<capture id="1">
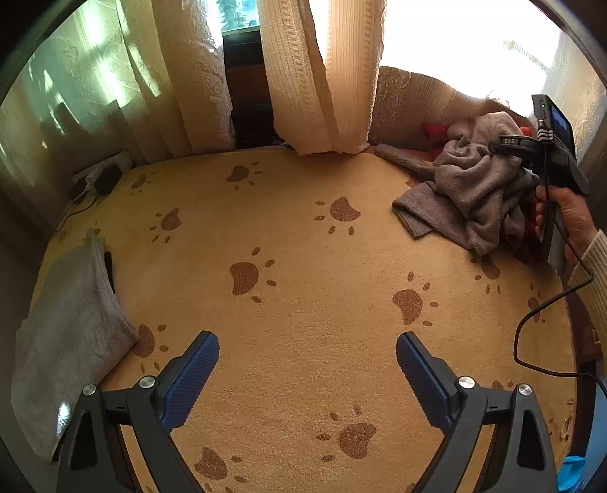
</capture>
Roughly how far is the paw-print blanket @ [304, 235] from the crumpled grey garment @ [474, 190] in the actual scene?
0.259 m.

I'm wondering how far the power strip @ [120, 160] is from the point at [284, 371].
0.561 m.

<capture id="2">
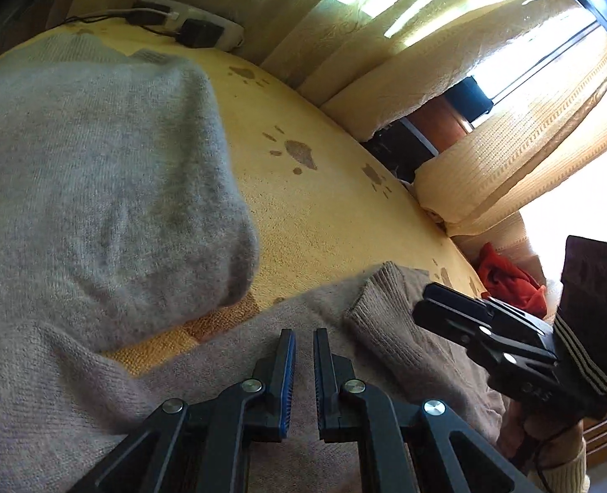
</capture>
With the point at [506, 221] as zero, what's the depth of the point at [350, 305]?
-0.263 m.

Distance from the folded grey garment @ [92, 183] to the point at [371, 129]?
0.377 m.

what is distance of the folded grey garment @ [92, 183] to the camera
0.066 m.

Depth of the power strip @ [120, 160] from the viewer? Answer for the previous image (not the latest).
0.368 m.

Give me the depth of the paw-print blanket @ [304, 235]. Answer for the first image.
0.299 m.

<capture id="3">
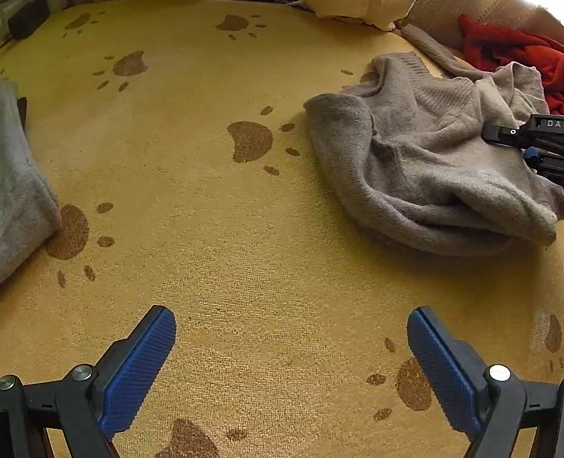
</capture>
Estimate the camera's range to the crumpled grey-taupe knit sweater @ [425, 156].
0.224 m.

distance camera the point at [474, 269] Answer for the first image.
0.271 m.

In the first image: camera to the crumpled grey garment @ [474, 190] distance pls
0.260 m.

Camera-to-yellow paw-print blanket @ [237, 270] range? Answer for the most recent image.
0.196 m.

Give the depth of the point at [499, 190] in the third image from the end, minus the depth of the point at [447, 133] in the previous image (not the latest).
-0.119 m.

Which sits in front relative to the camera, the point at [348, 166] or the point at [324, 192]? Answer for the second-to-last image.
The point at [324, 192].

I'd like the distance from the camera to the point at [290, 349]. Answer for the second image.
0.102 m.

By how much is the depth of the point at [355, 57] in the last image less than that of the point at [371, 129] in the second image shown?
0.049 m.

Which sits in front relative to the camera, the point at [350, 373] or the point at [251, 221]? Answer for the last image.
The point at [350, 373].

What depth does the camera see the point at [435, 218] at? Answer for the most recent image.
0.202 m.

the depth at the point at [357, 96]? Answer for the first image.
0.229 m.

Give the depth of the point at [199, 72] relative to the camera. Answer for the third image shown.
0.262 m.

